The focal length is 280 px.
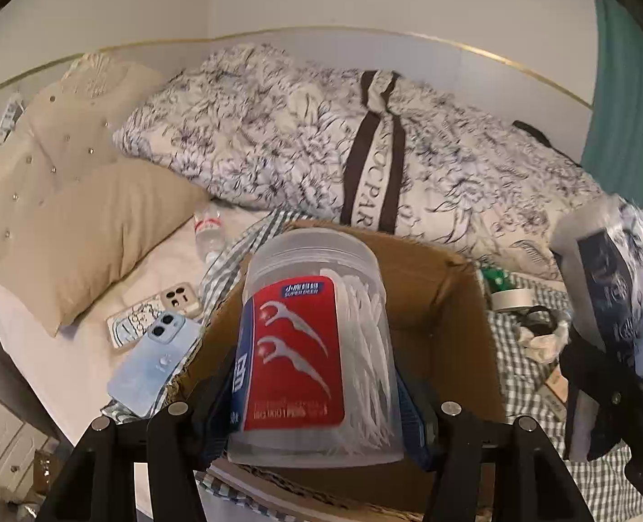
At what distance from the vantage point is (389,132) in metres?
0.579

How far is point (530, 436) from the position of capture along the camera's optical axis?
0.166 feet

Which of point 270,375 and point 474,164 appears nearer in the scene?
point 270,375

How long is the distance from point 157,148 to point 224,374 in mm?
662

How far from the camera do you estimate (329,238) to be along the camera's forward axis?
0.346 ft

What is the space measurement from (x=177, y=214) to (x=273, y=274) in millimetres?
546

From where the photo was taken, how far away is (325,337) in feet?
0.259

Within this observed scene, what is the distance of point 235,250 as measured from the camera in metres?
0.482

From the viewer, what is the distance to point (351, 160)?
0.542 meters

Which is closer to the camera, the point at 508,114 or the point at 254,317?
the point at 254,317

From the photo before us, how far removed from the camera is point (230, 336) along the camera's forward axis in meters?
0.216

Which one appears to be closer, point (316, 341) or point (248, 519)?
point (316, 341)

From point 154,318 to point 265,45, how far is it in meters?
0.938

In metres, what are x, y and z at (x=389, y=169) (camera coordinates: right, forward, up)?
(0.140, 0.545, 0.191)

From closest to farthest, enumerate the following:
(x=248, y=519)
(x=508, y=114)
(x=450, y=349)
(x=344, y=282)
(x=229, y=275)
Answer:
(x=344, y=282)
(x=248, y=519)
(x=450, y=349)
(x=229, y=275)
(x=508, y=114)

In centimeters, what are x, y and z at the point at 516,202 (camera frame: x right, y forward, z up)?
(43.9, 50.9, 14.2)

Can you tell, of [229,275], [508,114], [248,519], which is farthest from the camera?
[508,114]

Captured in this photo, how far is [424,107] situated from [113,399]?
3.099ft

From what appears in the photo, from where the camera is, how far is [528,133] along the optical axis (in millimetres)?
680

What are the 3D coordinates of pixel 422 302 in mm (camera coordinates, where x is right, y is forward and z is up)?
(130, 342, -51)

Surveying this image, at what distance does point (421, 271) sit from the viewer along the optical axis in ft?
1.045

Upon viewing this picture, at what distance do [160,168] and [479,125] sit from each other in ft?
2.818

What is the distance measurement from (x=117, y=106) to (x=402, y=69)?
3.967 ft
